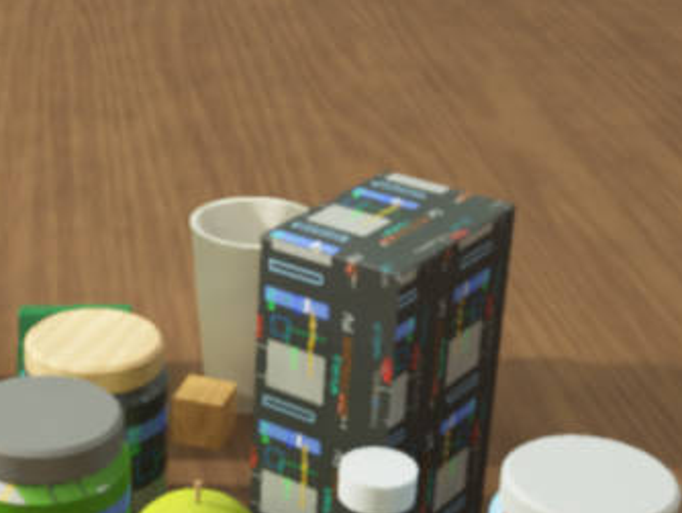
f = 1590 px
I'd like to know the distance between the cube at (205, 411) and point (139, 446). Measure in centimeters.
As the crow flies, the cube at (205, 411) to point (139, 446) is 10.7 cm.

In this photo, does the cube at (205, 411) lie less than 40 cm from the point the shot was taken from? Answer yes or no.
no

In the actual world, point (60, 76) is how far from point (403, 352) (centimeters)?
The distance separating point (60, 76) and point (403, 352) is roughly 84.0 cm.

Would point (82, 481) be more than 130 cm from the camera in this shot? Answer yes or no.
no

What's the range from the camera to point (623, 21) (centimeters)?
By my estimate, point (623, 21) is 167.4 cm from the camera.

